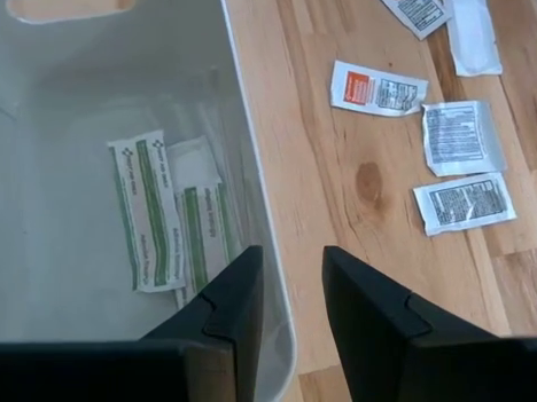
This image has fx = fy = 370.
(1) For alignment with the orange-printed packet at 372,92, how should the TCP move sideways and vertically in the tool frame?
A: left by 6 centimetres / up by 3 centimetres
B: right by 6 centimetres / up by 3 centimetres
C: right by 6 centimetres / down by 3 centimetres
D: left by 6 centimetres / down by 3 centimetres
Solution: B
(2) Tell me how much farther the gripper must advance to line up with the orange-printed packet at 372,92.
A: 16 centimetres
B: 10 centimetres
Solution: A
